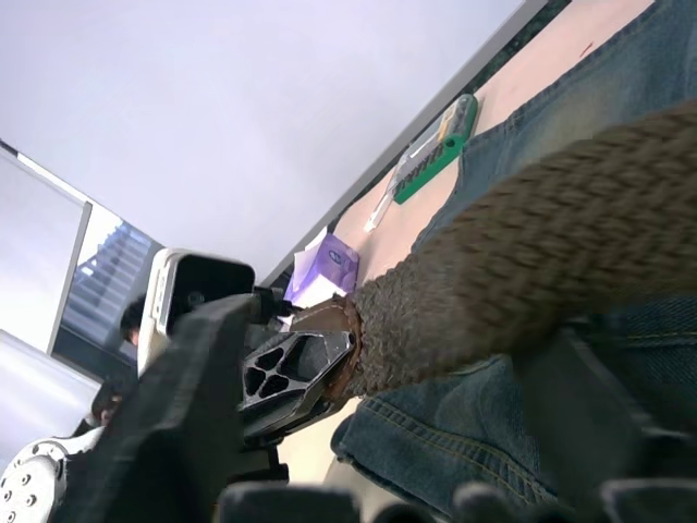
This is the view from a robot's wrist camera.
Which of these two is further from the camera: the spot at pixel (613, 424), the spot at pixel (263, 26)? Reply in plain English. Of the spot at pixel (613, 424) and the spot at pixel (263, 26), the one sitting further away is the spot at pixel (263, 26).
i need the depth for the spot at pixel (455, 408)
Measure in centimetres. Reply in plain English. The spot at pixel (455, 408) is at a depth of 23.1 centimeters.
What's the straight distance from the spot at pixel (263, 26) over to the spot at pixel (613, 424), in centimetres? Reply in plain English. Measured point to point, the spot at pixel (263, 26) and the spot at pixel (613, 424) are 92.5 centimeters apart.
What is the distance between the spot at pixel (142, 384) and the spot at pixel (487, 110), measured point to point, in centimetres? Reply in plain English. The actual distance between the spot at pixel (142, 384) and the spot at pixel (487, 110) is close to 54.3 centimeters.
Please tell me whether the spot at pixel (487, 110) or the spot at pixel (142, 384) is farther from the camera. Reply in plain English. Of the spot at pixel (487, 110) and the spot at pixel (142, 384), the camera is farther from the spot at pixel (487, 110).
How far does the spot at pixel (236, 432) lie from the point of view of this shot, in centimetres? Reply in plain English. The spot at pixel (236, 432) sits 9.0 centimeters from the camera.
Camera-to-spot at pixel (376, 246) range, in centimetres? Reply in plain English. Looking through the camera, the spot at pixel (376, 246) is about 60.1 centimeters away.
